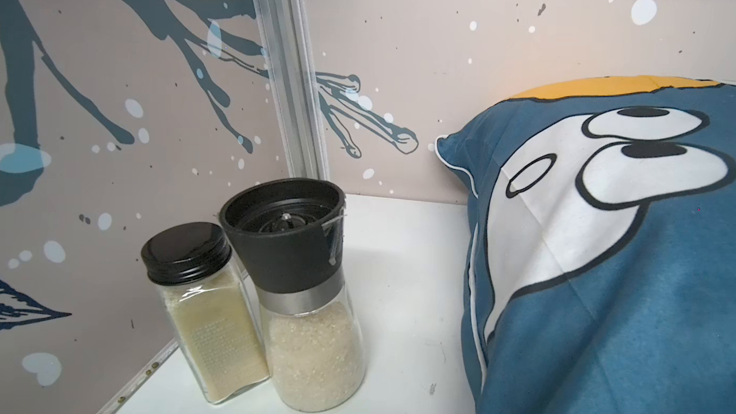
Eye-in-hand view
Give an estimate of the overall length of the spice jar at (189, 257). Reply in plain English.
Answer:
10.6 cm end to end.
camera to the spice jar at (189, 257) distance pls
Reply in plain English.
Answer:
I'd say 18.5 cm.
